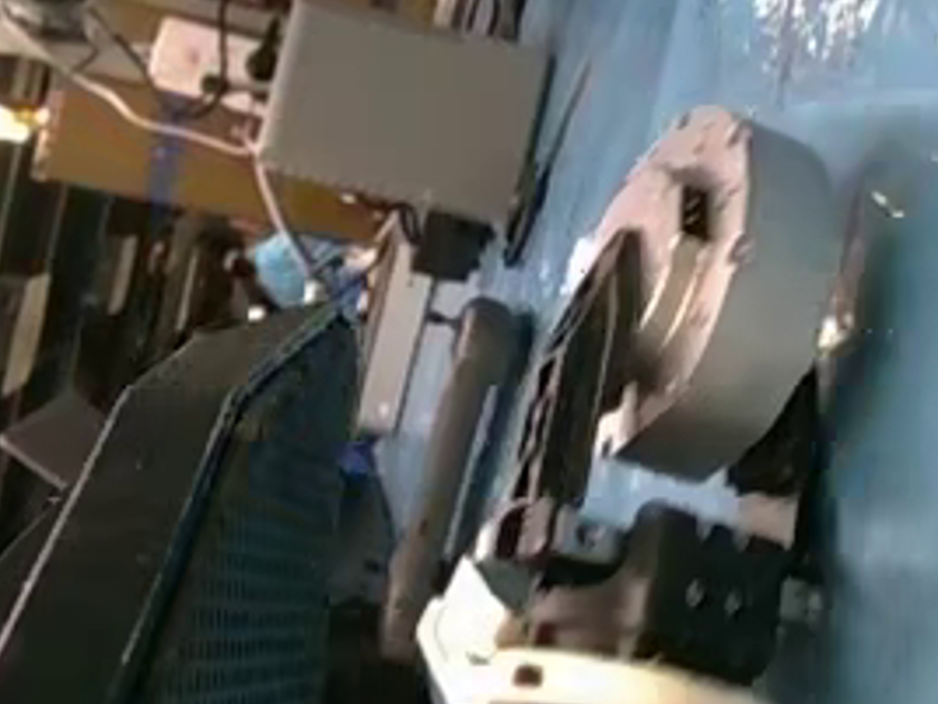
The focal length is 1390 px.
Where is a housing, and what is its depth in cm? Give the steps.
Pixel: (733, 267)
Edge pixels: (653, 471), (752, 124)
Size in the image = sqrt((752 - 653)^2 + (471 - 124)^2) = 361 px
Actual size: about 8.4 cm
Depth = focal length * actual size / size in the image = 1390 * 8.4 / 361 = 32.3 cm
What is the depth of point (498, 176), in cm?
84.5
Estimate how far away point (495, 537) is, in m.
0.318
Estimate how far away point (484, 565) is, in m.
0.317
